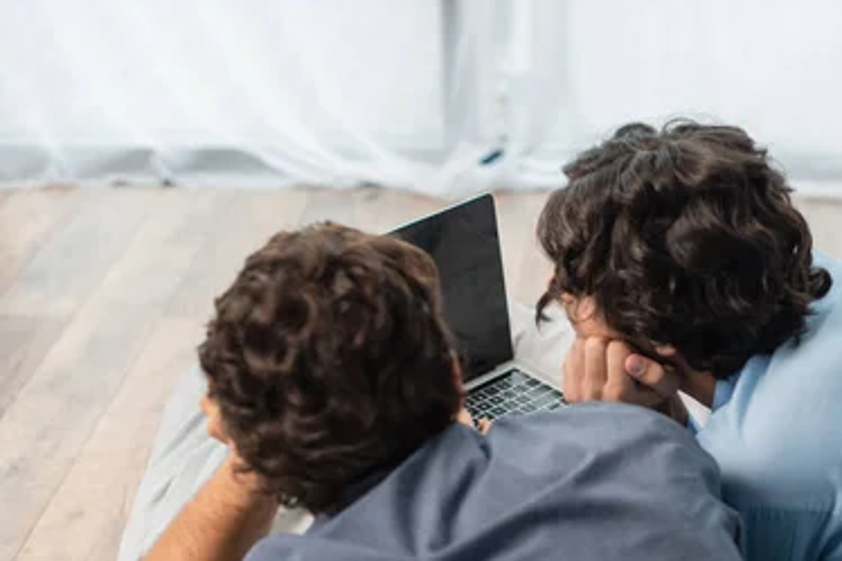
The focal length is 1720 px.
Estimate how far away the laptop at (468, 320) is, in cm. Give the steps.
Edges: (440, 211), (512, 415)
Physical size ≈ 27.9 cm
Apparent size = √((512 - 440)² + (415 - 211)²) = 216 px
Depth = focal length × physical size / apparent size = 1720 × 27.9 / 216 = 222.2 cm
